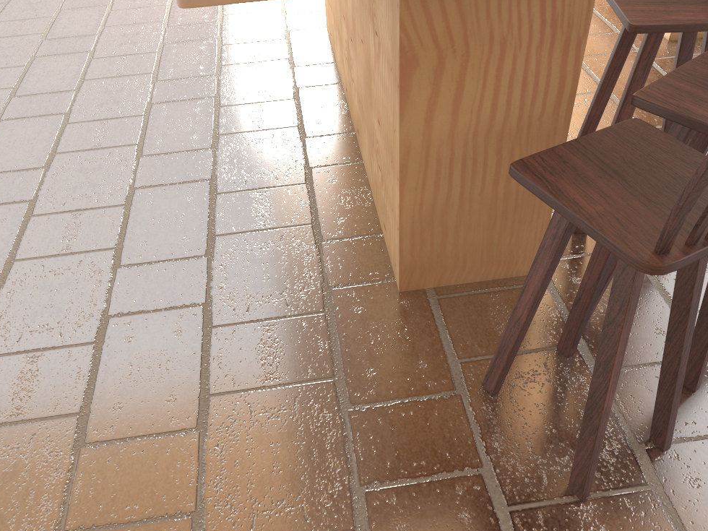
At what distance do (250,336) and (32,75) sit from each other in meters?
2.70

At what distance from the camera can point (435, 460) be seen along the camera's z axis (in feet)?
6.10

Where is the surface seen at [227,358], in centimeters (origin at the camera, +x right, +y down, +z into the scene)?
(-43, 32, 218)

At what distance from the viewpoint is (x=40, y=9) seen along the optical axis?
4727mm

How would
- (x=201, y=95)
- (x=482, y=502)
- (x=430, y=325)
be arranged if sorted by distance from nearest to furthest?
(x=482, y=502) < (x=430, y=325) < (x=201, y=95)

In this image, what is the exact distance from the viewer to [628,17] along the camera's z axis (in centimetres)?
202

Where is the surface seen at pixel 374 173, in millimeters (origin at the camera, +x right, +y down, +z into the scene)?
(85, -383, 2653)

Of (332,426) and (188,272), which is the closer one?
(332,426)

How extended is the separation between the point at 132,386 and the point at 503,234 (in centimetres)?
136

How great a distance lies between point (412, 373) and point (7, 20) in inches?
167

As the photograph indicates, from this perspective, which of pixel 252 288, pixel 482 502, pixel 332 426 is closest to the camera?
pixel 482 502

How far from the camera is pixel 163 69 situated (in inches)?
152

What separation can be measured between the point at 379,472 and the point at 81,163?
2.20 metres

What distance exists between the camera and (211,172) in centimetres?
302

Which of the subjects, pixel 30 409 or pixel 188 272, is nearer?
pixel 30 409

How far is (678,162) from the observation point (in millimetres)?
1424

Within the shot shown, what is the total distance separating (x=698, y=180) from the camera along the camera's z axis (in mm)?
1042

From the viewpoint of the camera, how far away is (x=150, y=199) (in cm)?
289

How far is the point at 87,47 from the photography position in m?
4.17

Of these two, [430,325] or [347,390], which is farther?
[430,325]

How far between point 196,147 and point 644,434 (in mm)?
2360

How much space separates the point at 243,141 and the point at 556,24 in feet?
6.00

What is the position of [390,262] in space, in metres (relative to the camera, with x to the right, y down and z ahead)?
(0.14, -0.01, 2.50)
